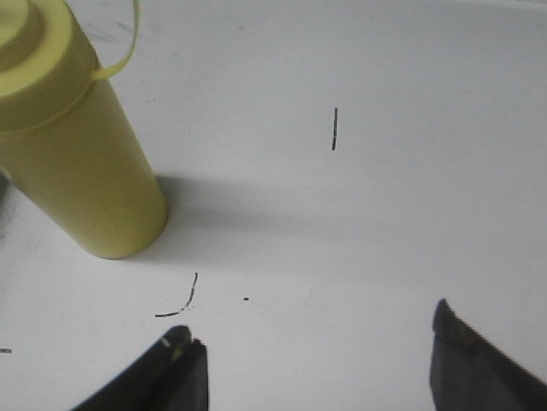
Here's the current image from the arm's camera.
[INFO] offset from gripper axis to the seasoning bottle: 103 mm left, 28 mm up
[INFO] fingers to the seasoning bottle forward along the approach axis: 109 mm
